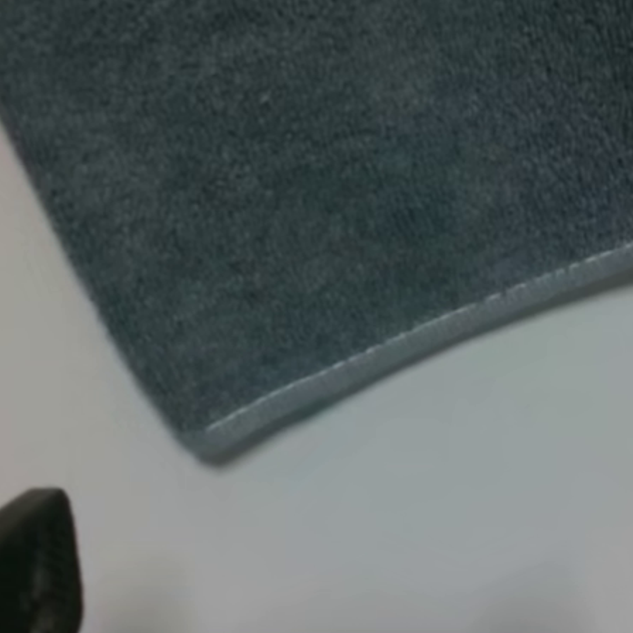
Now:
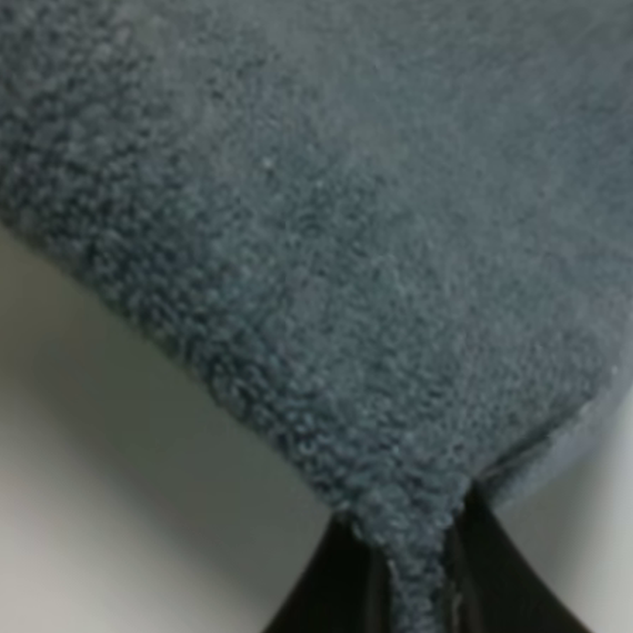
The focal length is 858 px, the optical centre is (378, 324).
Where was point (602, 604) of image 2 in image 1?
[534, 476]
